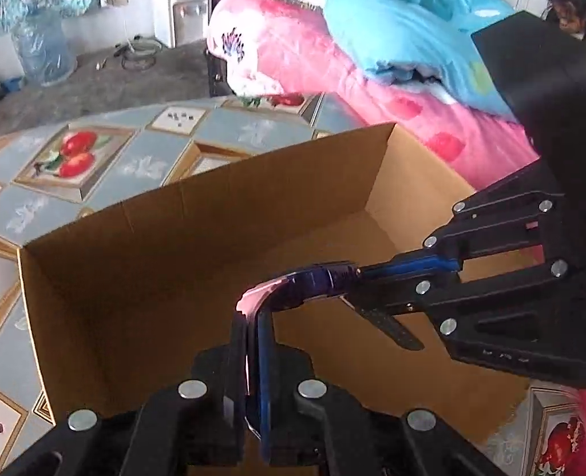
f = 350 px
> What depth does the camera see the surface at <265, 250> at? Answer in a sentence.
The surface at <265, 250> sits 320 mm from the camera.
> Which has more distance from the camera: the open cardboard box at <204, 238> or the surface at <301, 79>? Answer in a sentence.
Measured from the camera, the farther of the surface at <301, 79> and the open cardboard box at <204, 238> is the surface at <301, 79>.
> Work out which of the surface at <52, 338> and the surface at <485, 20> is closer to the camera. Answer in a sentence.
Of the surface at <52, 338> and the surface at <485, 20>, nearest the camera position is the surface at <52, 338>.
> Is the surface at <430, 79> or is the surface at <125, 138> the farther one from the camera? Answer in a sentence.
Measured from the camera, the farther of the surface at <430, 79> and the surface at <125, 138> is the surface at <430, 79>.
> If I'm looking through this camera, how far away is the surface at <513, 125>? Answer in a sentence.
The picture puts the surface at <513, 125> at a depth of 497 mm.
